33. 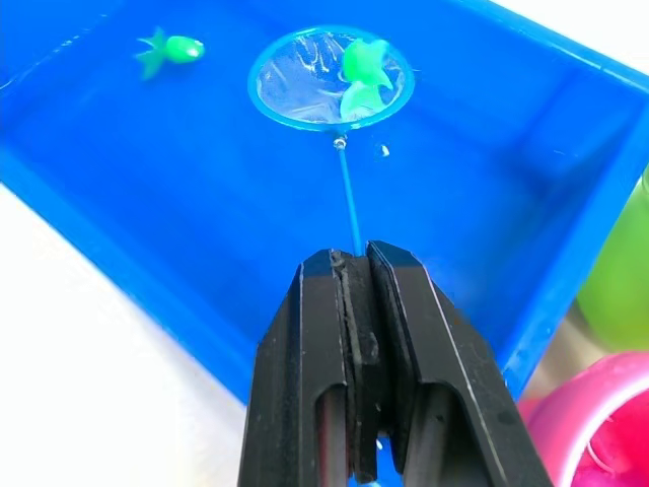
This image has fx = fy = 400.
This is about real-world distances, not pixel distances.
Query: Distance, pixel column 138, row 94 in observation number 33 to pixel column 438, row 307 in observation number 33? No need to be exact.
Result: I'd say 10 inches.
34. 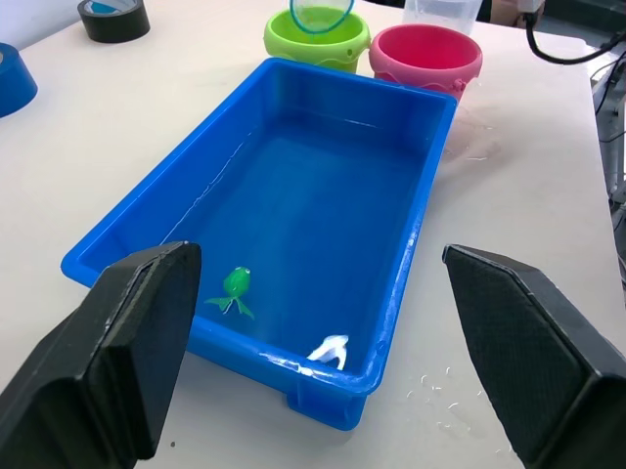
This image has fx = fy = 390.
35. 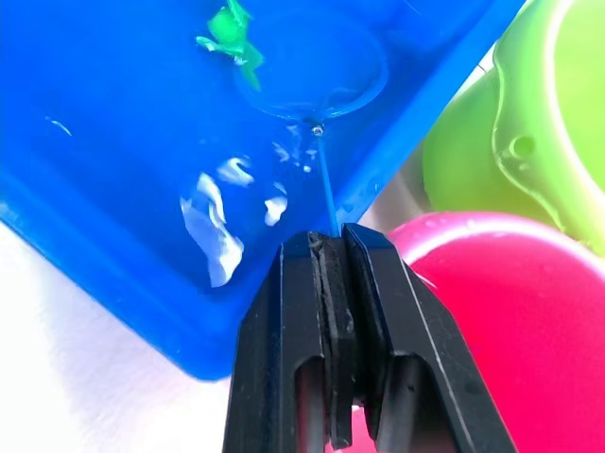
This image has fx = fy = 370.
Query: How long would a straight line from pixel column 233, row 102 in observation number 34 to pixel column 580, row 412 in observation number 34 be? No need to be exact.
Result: approx 13 inches
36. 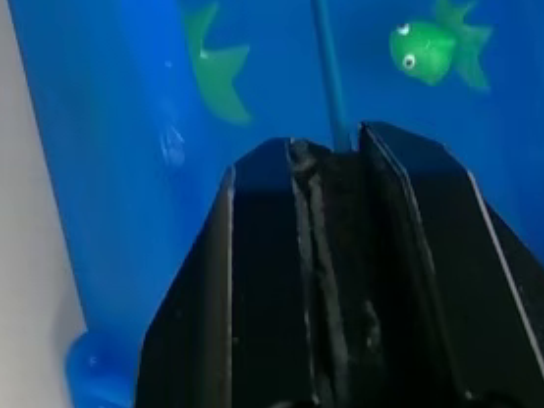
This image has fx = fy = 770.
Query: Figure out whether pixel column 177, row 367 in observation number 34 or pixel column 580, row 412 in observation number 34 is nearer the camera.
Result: Pretty sure it's pixel column 580, row 412 in observation number 34.
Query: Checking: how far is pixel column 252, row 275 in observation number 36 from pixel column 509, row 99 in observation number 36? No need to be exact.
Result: That's roughly 8 inches.
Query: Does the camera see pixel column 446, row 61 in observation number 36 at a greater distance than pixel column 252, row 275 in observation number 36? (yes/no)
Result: Yes.
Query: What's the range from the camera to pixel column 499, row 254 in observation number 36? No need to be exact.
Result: 3 inches.
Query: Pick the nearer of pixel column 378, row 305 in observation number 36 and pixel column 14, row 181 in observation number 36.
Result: Pretty sure it's pixel column 378, row 305 in observation number 36.
